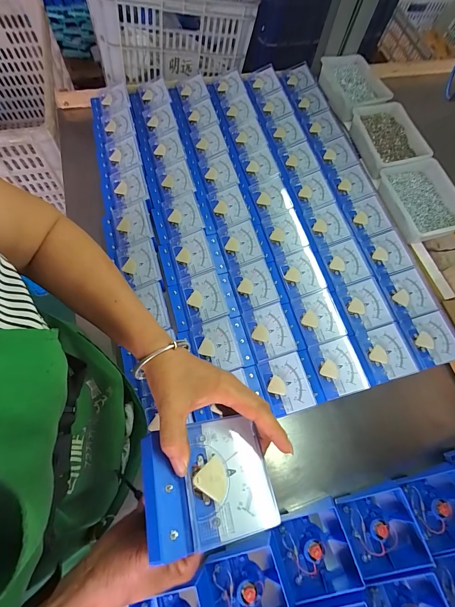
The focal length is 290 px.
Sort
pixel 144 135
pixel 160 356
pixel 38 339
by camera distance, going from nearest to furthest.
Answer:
pixel 38 339 < pixel 160 356 < pixel 144 135

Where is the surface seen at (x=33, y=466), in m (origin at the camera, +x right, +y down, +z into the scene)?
(-0.119, 0.100, 0.175)

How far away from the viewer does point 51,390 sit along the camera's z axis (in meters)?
0.194

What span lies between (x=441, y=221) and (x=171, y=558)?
679 millimetres

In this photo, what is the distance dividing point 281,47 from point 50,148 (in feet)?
2.198

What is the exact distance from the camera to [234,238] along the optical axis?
0.551 meters

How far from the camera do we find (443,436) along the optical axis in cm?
48.2

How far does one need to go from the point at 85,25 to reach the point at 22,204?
5.117ft

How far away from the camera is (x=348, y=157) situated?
25.43 inches

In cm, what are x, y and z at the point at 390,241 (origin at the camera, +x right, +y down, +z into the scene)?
(32.3, -12.3, 56.8)

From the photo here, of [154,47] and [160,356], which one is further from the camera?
[154,47]

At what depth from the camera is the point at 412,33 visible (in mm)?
1105

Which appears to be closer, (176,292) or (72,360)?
(72,360)

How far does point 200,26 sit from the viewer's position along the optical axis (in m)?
0.729

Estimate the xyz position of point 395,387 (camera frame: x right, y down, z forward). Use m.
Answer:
(0.304, 0.152, 0.517)

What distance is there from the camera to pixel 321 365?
0.476 m

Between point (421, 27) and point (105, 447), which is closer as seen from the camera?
point (105, 447)

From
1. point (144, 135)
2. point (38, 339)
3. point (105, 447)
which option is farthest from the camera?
point (144, 135)

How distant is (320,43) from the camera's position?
2.350ft

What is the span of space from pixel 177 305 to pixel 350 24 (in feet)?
2.493

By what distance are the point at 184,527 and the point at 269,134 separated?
74.1cm

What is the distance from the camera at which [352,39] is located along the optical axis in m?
0.685

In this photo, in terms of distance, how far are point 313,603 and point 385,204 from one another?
665 mm
